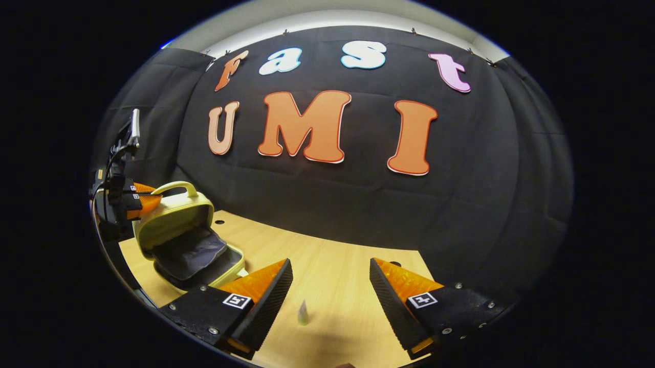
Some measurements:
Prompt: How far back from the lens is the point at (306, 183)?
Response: roughly 63.9 cm

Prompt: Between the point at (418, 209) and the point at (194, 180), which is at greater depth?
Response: the point at (194, 180)

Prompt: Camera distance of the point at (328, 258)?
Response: roughly 56.5 cm

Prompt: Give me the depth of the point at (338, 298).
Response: roughly 36.2 cm

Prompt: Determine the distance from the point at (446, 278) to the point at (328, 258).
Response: roughly 69.9 cm

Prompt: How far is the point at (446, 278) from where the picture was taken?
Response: roughly 59.7 cm

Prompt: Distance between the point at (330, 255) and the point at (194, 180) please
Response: roughly 98.3 cm

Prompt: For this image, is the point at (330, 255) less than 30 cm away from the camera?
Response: nope

